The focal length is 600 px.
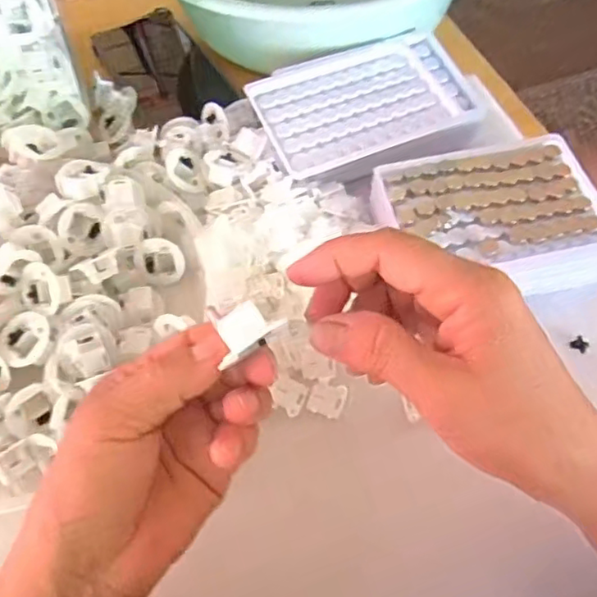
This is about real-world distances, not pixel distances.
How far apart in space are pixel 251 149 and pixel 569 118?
4.257 ft

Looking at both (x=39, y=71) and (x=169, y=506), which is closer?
(x=169, y=506)

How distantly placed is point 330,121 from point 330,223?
0.257ft

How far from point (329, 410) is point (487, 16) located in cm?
181.0

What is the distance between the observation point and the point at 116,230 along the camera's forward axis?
37.8 centimetres

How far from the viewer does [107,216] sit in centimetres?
38.4

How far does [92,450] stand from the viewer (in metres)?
0.22

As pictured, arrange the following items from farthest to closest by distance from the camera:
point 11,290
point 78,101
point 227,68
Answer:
1. point 227,68
2. point 78,101
3. point 11,290

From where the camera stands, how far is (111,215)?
0.38 m

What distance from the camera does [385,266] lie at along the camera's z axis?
0.741 ft

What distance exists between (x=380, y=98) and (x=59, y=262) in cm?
24.4

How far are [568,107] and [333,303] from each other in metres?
1.44

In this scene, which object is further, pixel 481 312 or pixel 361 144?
pixel 361 144

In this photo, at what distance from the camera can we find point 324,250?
0.24 meters

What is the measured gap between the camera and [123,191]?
382 mm

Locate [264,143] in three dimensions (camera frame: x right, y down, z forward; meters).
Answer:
(-0.024, -0.109, 0.420)

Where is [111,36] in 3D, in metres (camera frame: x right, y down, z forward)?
(-0.172, -0.241, 0.549)

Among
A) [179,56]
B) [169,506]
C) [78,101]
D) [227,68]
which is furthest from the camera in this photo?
[179,56]

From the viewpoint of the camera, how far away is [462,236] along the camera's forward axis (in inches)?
14.26

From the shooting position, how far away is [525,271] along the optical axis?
0.36 meters

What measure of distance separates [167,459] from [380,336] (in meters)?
0.11

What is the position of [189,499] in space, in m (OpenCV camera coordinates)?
(-0.046, 0.086, 0.255)

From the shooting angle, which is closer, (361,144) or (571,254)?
(571,254)
